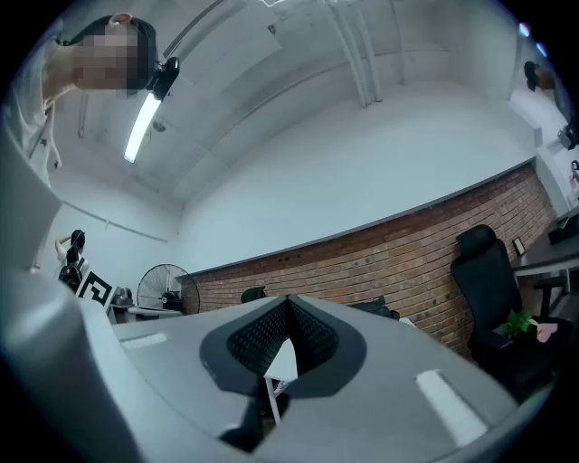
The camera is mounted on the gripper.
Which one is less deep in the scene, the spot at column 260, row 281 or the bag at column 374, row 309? bag at column 374, row 309
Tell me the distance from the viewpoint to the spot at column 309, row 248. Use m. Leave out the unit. 1.136
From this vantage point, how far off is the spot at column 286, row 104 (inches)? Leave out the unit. 54.4
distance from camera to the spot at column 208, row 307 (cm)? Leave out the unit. 154.6
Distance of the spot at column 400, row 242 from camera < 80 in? Yep.
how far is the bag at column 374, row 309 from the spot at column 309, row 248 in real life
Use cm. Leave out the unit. 66.9
